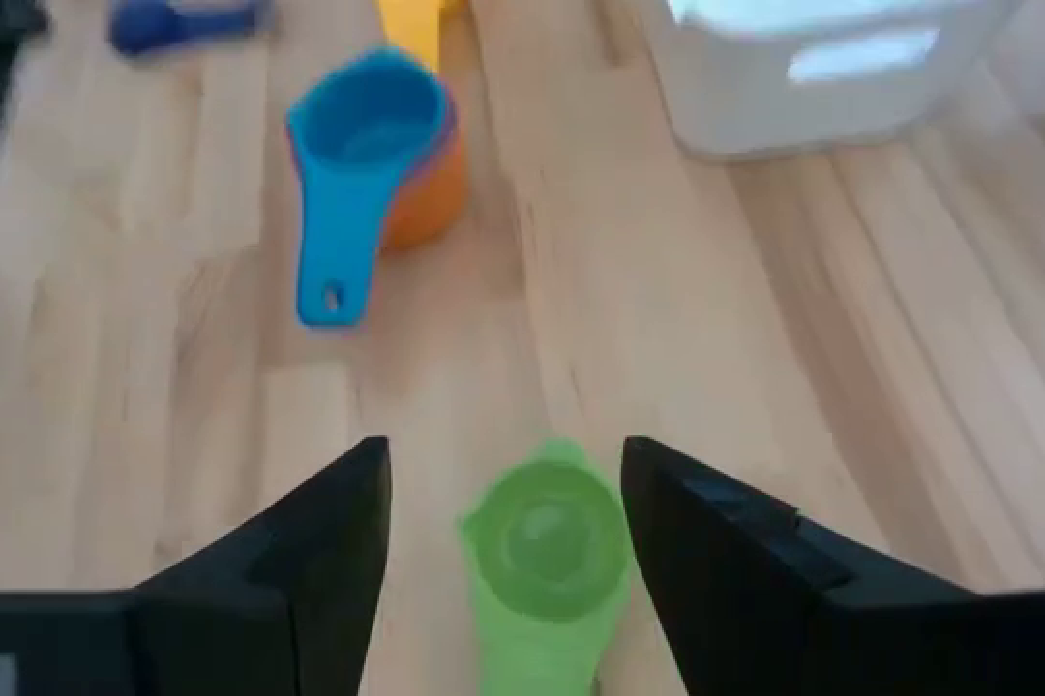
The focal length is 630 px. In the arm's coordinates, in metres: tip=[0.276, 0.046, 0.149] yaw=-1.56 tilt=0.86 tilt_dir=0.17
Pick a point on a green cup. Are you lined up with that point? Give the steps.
Green cup: at (544, 532)
Going straight down, the gripper lands at: (550, 575)
Gap right in the picture ≈ -0.002 m
Gap up in the picture ≈ 0.016 m
Picture right, in the arm's axes = (cos(yaw), sin(yaw)) = (cos(-1.56), sin(-1.56)) = (0.011, -1.000)
Picture up, in the arm's axes = (-sin(yaw), cos(yaw)) = (1.000, 0.011)
Move = gap right * picture right + gap up * picture up = -0.002 * (0.011, -1.000) + 0.016 * (1.000, 0.011) = (0.016, 0.002) m
New position = tip + move = (0.276, 0.046) + (0.016, 0.002) = (0.292, 0.048) m
Distance to move = sqrt(0.016^2 + 0.002^2) = 0.016 m
Lined up (within 0.02 m)? 0.016 < 0.02, so yes
